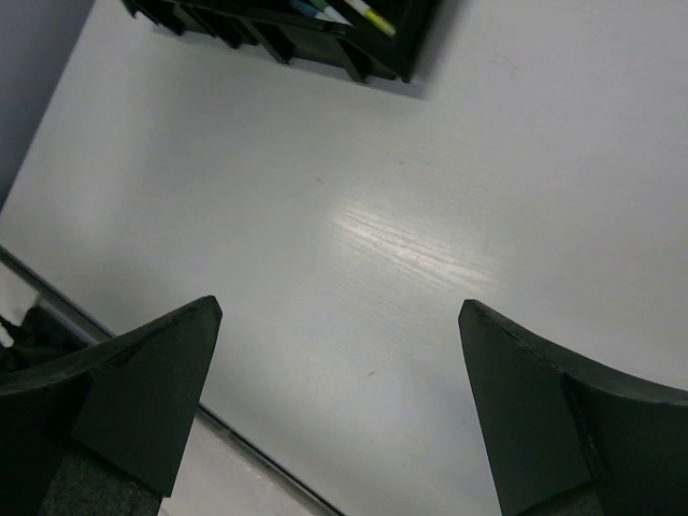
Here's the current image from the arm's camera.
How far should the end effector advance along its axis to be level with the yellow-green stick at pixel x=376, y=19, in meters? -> 0.328 m
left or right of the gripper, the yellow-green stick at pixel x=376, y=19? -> Right
